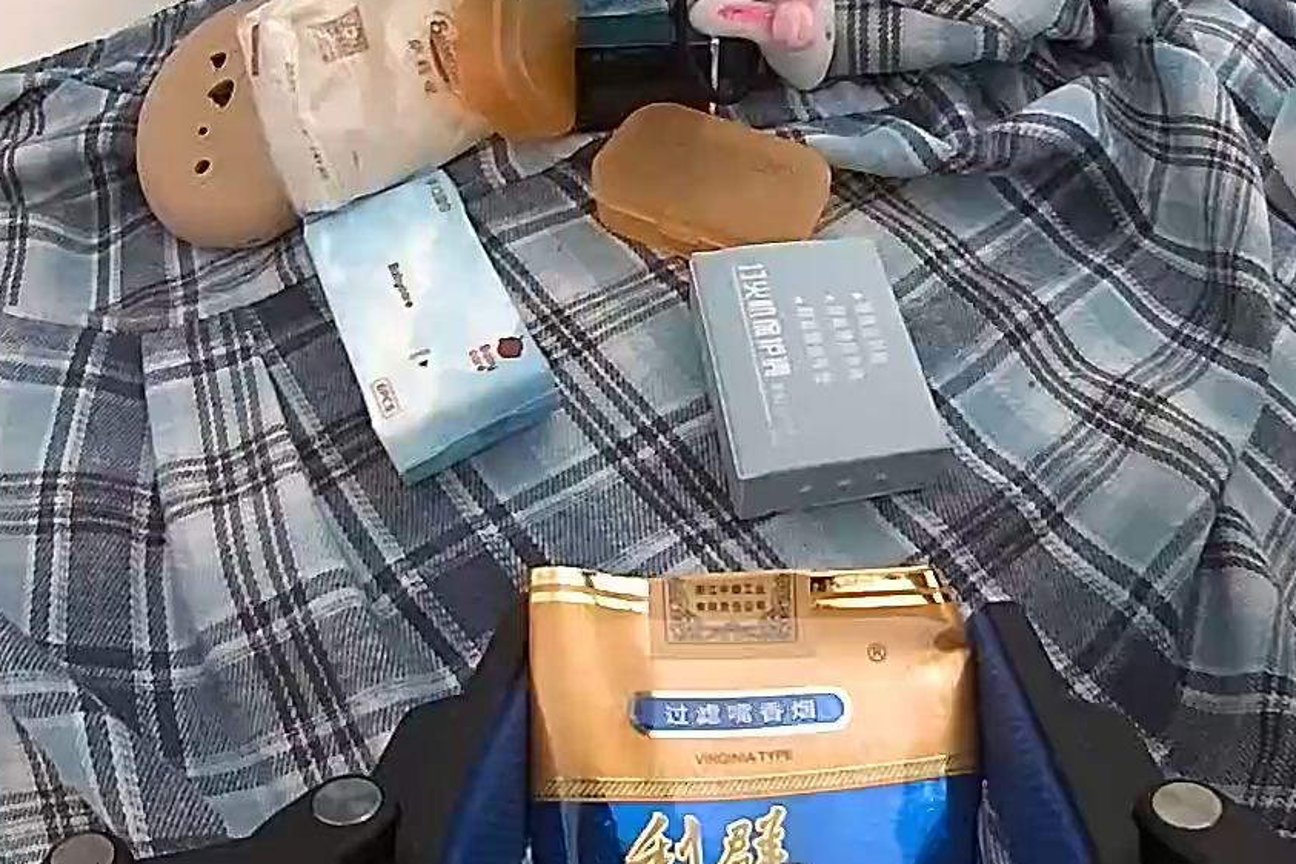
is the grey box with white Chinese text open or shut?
Shut, lying flat

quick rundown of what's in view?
A cigarette pack in the gripper, a grey box, a light blue pack, orange-brown plastic containers, a white packet, a tan item with holes and a few partly hidden things, all on plaid fabric.

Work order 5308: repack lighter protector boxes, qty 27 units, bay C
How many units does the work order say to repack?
The work order says to repack 27 units.

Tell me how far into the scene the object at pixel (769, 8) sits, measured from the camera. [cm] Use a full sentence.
Measured from the camera, the object at pixel (769, 8) is 25.7 centimetres away.

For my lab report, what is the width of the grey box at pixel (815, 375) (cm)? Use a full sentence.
The real width of the grey box at pixel (815, 375) is roughly 4.8 centimetres.

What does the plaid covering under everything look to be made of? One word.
Fabric

